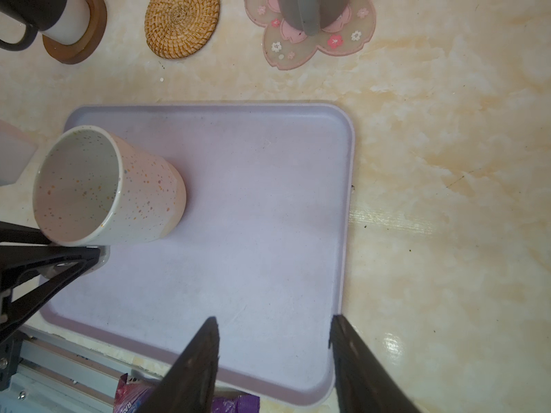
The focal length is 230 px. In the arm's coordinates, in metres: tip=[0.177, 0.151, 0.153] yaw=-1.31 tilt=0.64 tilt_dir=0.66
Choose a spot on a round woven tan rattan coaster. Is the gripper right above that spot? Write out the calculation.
Round woven tan rattan coaster: pixel (180, 22)
Where the gripper would land: (310, 268)
Gap right in the image ≈ -0.158 m
Gap up in the image ≈ 0.279 m
Image right, in the arm's axes = (cos(yaw), sin(yaw)) = (cos(-1.31), sin(-1.31)) = (0.258, -0.966)
Image up, in the arm's axes = (-sin(yaw), cos(yaw)) = (0.966, 0.258)
Move = gap right * image right + gap up * image up = -0.158 * (0.258, -0.966) + 0.279 * (0.966, 0.258) = (0.229, 0.225) m
Goal = tip + move = (0.177, 0.151) + (0.229, 0.225) = (0.406, 0.376) m
Distance to move = sqrt(0.229^2 + 0.225^2) = 0.321 m
Lined up (within 0.02 m)? 0.321 >= 0.02, so no
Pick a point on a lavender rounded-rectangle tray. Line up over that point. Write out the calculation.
Lavender rounded-rectangle tray: pixel (247, 264)
Where the gripper would land: (310, 268)
Gap right in the image ≈ -0.068 m
Gap up in the image ≈ 0.002 m
Image right, in the arm's axes = (cos(yaw), sin(yaw)) = (cos(-1.31), sin(-1.31)) = (0.258, -0.966)
Image up, in the arm's axes = (-sin(yaw), cos(yaw)) = (0.966, 0.258)
Move = gap right * image right + gap up * image up = -0.068 * (0.258, -0.966) + 0.002 * (0.966, 0.258) = (-0.016, 0.066) m
Goal = tip + move = (0.177, 0.151) + (-0.016, 0.066) = (0.161, 0.217) m
Distance to move = sqrt((-0.016)^2 + 0.066^2) = 0.068 m
Lined up before moving (within 0.02 m)? 0.068 >= 0.02, so no
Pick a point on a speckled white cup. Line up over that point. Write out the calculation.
Speckled white cup: pixel (132, 182)
Where the gripper would land: (310, 268)
Gap right in the image ≈ -0.126 m
Gap up in the image ≈ 0.071 m
Image right, in the arm's axes = (cos(yaw), sin(yaw)) = (cos(-1.31), sin(-1.31)) = (0.258, -0.966)
Image up, in the arm's axes = (-sin(yaw), cos(yaw)) = (0.966, 0.258)
Move = gap right * image right + gap up * image up = -0.126 * (0.258, -0.966) + 0.071 * (0.966, 0.258) = (0.036, 0.140) m
Goal = tip + move = (0.177, 0.151) + (0.036, 0.140) = (0.213, 0.291) m
Distance to move = sqrt(0.036^2 + 0.140^2) = 0.145 m
Lined up before moving (within 0.02 m)? 0.145 >= 0.02, so no
